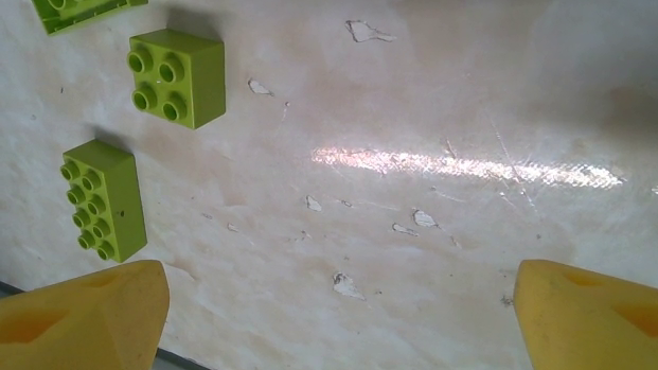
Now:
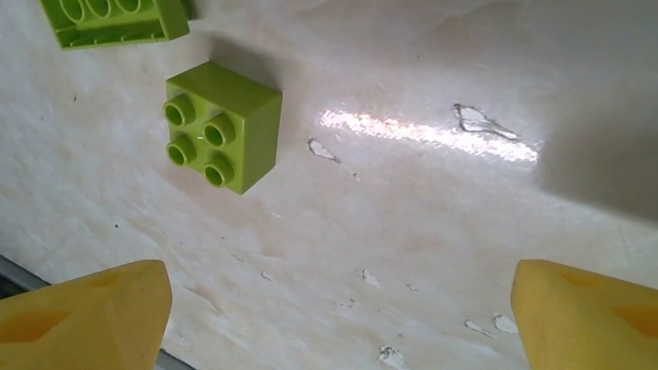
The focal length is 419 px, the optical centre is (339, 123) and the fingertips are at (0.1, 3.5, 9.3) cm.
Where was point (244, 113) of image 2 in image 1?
[190, 52]
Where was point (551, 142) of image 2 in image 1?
[417, 37]
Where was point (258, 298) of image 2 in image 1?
[227, 255]
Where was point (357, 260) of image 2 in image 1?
[301, 187]
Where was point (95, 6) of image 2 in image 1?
out of view
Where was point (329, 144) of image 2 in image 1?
[263, 81]
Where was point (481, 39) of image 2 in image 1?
out of view
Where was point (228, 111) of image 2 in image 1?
[176, 52]
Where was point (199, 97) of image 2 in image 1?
[155, 46]
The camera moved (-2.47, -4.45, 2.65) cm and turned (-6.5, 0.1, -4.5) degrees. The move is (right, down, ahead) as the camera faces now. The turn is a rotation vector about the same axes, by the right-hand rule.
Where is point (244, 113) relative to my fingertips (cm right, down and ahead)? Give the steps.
Same point in image 1: (190, 52)
Lens distortion: small
Without the rotation = (190, 52) rotated by (6.5, -0.1, 4.5) degrees = (193, -10)
Disparity in y = -10 - 113 = -123 px
Pixels from centre = -10 - 123 = -133 px
Depth = (focal length * move down - pixels from centre * move ahead) / disparity = (419 * (-4.45) - (-133) * 2.65) / (-123) = (-1864.55 - (-352.45)) / (-123) = -1512.1 / (-123) = 12.3 cm
Right of the camera = (x - centre x) * depth / focal length = (244 - 339) * 12.3 / 419 = -2.8 cm
Down from the camera = (y - centre y) * depth / focal length = (113 - 123) * 12.3 / 419 = -0.3 cm
From the fingertips = (right, down, depth) - fingertips = (-2.8, -0.3, 12.3) - (0.1, 3.5, 9.3) = (-2.9, -3.8, 3.0) cm
Is that point where the fingertips would close? no
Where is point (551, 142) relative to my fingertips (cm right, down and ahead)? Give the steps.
Same point in image 1: (417, 37)
Lens distortion: small
Without the rotation = (417, 37) rotated by (6.5, -0.1, 4.5) degrees = (427, -7)
Disparity in y = -7 - 142 = -149 px
Pixels from centre = -7 - 123 = -130 px
Depth = (focal length * move down - pixels from centre * move ahead) / disparity = (419 * (-4.45) - (-130) * 2.65) / (-149) = (-1864.55 - (-344.5)) / (-149) = -1520.05 / (-149) = 10.2 cm
Right of the camera = (x - centre x) * depth / focal length = (551 - 339) * 10.2 / 419 = 5.2 cm
Down from the camera = (y - centre y) * depth / focal length = (142 - 123) * 10.2 / 419 = 0.5 cm
From the fingertips = (right, down, depth) - fingertips = (5.2, 0.5, 10.2) - (0.1, 3.5, 9.3) = (5.1, -3.0, 0.9) cm
Is that point where the fingertips would close? no
